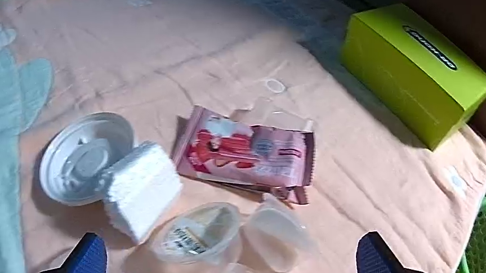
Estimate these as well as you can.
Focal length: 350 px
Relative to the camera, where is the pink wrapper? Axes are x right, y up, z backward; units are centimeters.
[-0.6, -0.7, -33.1]
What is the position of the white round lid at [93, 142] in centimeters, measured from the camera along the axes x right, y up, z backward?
[-12.5, 0.0, -30.5]
